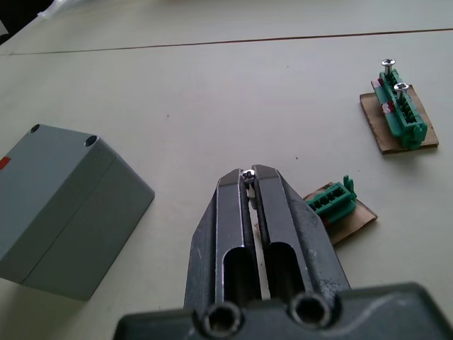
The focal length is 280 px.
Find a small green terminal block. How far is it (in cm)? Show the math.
Location: (333, 205)
Edge pixels: (328, 188), (345, 215)
Apparent size = sqrt((345 - 328)^2 + (215 - 188)^2) = 32 px
Physical size: about 1.4 cm
Distance = focal length * physical size / apparent size = 280 * 1.4 / 32 = 12.2 cm
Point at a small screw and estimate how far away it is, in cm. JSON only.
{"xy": [387, 63], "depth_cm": 14.9}
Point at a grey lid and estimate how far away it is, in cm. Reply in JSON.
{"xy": [51, 175], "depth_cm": 12.5}
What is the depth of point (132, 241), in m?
0.157
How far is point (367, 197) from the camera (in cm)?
12.6
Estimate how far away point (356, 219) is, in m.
0.121
